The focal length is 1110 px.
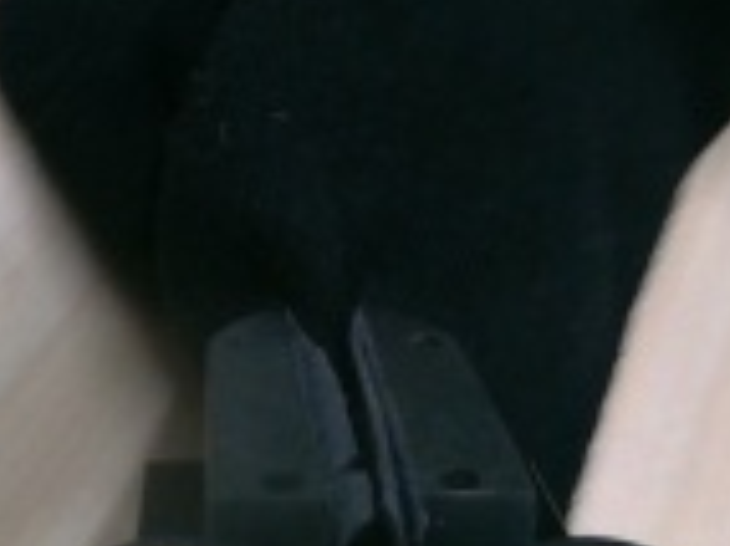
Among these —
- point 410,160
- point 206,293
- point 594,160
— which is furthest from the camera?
point 594,160

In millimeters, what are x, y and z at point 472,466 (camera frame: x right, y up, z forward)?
(7, -13, 77)

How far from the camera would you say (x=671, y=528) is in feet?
0.54

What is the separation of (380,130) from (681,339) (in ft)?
0.24

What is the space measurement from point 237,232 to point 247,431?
30mm

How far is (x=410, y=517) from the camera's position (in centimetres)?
7.6

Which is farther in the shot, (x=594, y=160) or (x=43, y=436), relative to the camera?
(x=594, y=160)

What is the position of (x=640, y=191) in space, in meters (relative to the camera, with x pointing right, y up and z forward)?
(0.042, 0.012, 0.179)

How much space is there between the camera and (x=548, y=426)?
13.8 cm

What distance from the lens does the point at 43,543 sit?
10.5 centimetres

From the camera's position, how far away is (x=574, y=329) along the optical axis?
0.481 feet

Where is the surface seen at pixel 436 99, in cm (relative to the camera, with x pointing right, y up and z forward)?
(0.9, 2.2, 14.7)

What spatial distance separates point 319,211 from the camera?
115mm

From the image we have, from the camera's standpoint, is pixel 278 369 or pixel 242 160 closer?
pixel 278 369

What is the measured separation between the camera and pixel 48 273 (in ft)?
0.38

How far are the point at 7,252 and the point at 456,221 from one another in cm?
5.4

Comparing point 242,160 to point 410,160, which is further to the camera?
point 410,160

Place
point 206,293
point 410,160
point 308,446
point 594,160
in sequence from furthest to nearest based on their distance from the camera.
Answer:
point 594,160 > point 410,160 > point 206,293 > point 308,446

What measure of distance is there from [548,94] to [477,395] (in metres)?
0.09

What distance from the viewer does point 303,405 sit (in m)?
0.09

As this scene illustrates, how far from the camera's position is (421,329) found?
97 millimetres

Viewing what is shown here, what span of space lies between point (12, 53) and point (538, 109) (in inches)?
3.00

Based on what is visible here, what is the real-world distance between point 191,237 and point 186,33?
28 millimetres
